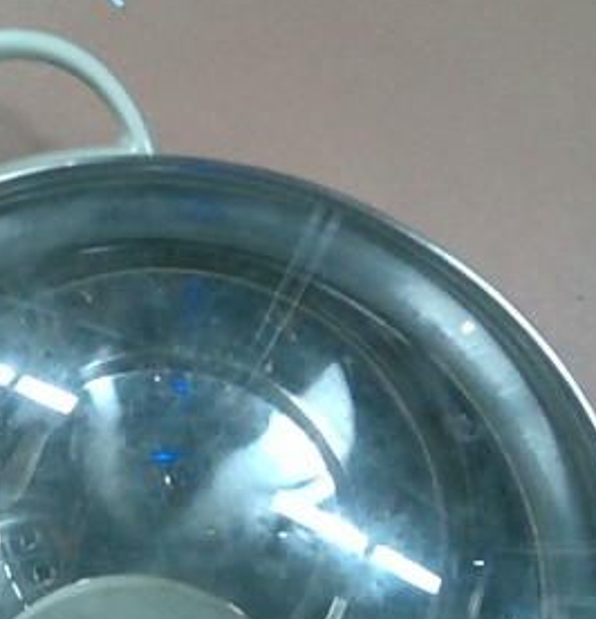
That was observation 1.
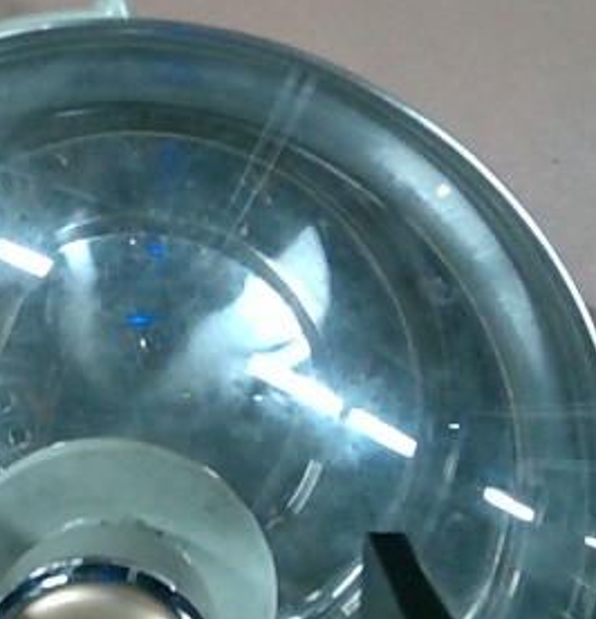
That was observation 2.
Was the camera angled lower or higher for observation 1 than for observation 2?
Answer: higher
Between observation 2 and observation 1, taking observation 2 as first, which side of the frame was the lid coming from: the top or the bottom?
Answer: the top
